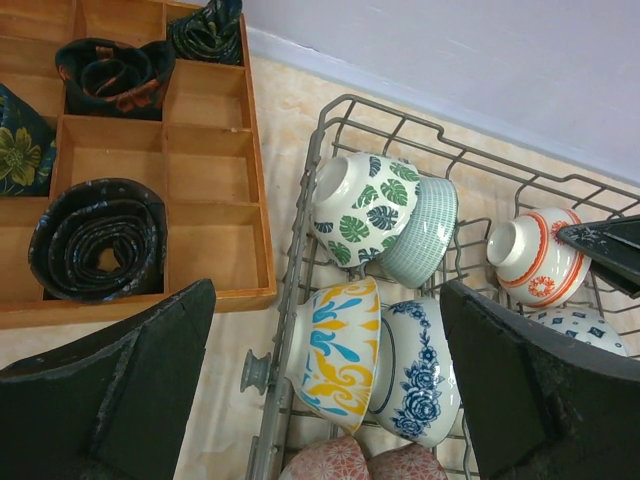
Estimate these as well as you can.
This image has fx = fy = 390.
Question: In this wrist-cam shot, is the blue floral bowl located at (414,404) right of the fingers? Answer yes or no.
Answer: yes

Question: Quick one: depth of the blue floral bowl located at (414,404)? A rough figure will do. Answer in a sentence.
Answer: The estimated depth of the blue floral bowl located at (414,404) from the camera is 27 cm.

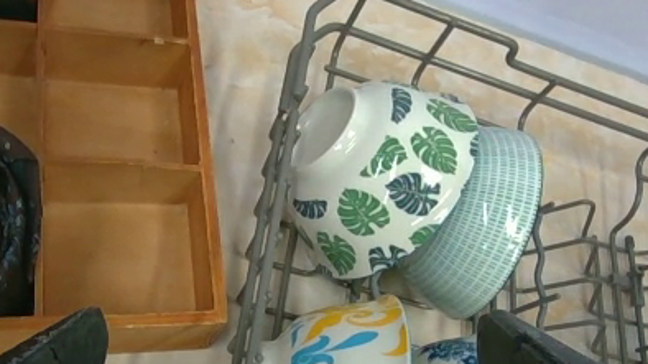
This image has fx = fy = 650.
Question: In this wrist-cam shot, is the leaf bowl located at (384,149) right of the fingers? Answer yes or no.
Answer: yes

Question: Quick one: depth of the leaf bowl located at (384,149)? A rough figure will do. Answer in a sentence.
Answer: The estimated depth of the leaf bowl located at (384,149) from the camera is 31 cm.

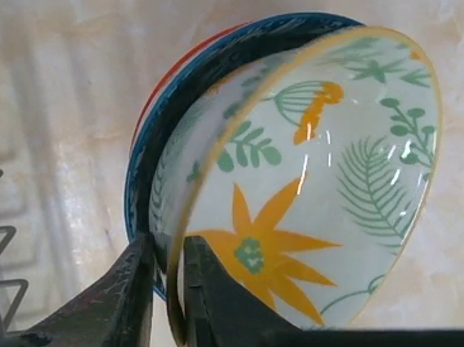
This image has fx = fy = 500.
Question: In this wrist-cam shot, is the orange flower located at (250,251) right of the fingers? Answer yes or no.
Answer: yes

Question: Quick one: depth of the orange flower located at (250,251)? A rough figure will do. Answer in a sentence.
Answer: The estimated depth of the orange flower located at (250,251) from the camera is 17 cm.

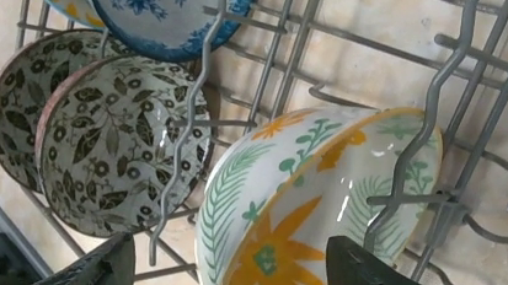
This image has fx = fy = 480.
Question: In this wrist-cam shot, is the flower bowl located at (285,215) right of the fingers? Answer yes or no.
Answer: yes

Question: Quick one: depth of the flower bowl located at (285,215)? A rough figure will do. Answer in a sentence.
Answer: The estimated depth of the flower bowl located at (285,215) from the camera is 22 cm.

